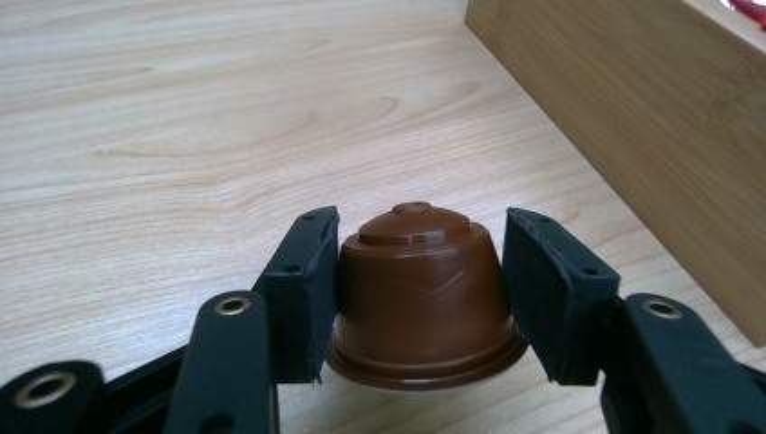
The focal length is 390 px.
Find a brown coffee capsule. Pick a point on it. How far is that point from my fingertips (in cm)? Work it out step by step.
Where the fingertips would meet: at (416, 243), depth: about 11.4 cm
Brown coffee capsule: at (427, 337), depth: about 7.5 cm
Forward = object depth - fingertip depth = 7.5 - 11.4 = -3.9 cm
Right of the fingertips: about -0.1 cm
Down from the fingertips: about 1.5 cm
Distance = sqrt(forward^2 + right^2 + down^2) = sqrt((-3.9)^2 + (-0.1)^2 + 1.5^2) = 4.2 cm
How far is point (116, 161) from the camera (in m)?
0.168
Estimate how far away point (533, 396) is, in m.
0.127
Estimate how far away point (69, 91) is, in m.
0.191
